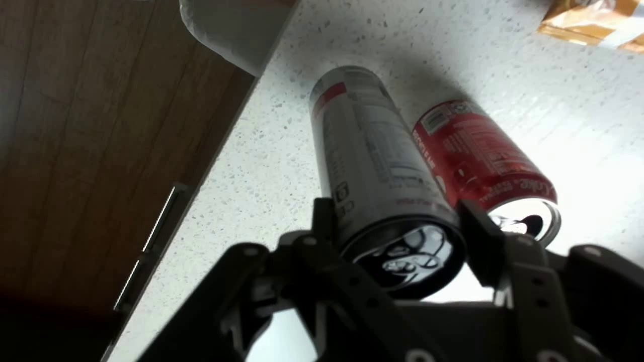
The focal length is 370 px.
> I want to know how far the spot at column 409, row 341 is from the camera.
0.07 m
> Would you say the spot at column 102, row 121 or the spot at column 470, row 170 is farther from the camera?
The spot at column 102, row 121
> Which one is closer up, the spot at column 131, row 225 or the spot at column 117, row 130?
The spot at column 117, row 130
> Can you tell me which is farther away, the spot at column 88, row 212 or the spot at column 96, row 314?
The spot at column 96, row 314
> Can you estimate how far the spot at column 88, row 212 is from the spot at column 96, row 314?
0.68 m
